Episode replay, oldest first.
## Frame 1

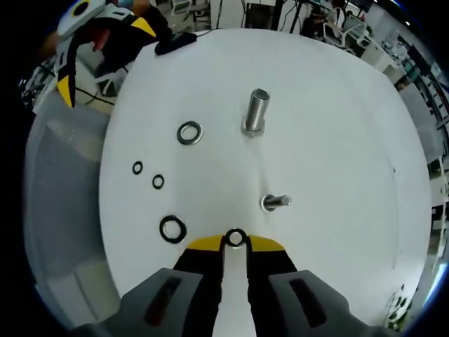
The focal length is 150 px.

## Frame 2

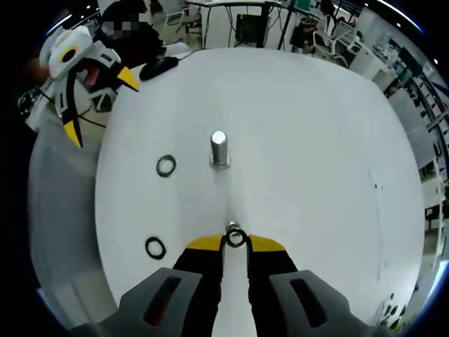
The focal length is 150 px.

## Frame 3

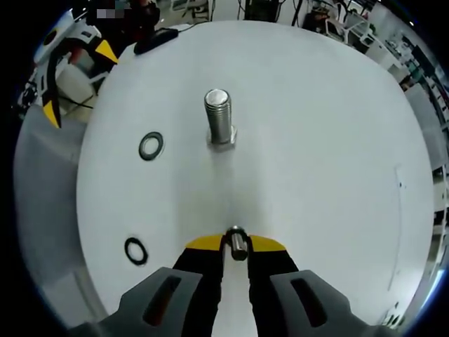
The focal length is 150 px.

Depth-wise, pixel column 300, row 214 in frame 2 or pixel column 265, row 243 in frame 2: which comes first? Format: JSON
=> {"answer": "pixel column 265, row 243 in frame 2"}
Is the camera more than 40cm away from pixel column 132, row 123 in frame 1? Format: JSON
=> {"answer": false}
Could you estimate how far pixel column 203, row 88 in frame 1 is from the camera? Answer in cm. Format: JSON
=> {"answer_cm": 21}
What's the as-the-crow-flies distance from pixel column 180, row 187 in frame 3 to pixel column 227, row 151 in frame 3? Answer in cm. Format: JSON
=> {"answer_cm": 6}
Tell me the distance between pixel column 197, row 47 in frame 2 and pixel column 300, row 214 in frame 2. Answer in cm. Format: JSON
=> {"answer_cm": 232}
